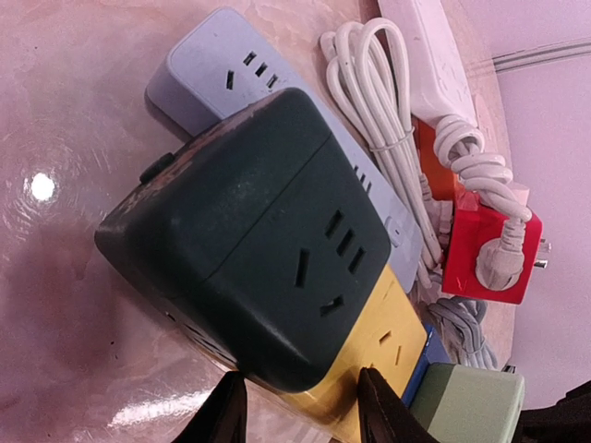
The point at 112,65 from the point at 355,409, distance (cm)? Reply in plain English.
A straight line from the point at 112,65 to the point at 355,409 would be 15.3 cm long.
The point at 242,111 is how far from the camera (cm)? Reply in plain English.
The estimated depth of the point at 242,111 from the camera is 8.3 cm.
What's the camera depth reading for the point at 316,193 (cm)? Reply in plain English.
The point at 316,193 sits 7.3 cm from the camera.
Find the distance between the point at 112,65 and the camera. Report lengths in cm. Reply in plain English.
Looking through the camera, the point at 112,65 is about 10.2 cm away.
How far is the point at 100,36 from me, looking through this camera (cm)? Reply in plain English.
Seen from the camera, the point at 100,36 lies at a depth of 9.7 cm.
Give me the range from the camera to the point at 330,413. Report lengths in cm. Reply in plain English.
From the lens, the point at 330,413 is about 8.7 cm away.
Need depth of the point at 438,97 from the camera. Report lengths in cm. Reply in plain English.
From where the picture was taken, the point at 438,97 is about 17.4 cm away.
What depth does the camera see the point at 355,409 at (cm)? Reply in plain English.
Looking through the camera, the point at 355,409 is about 9.5 cm away.
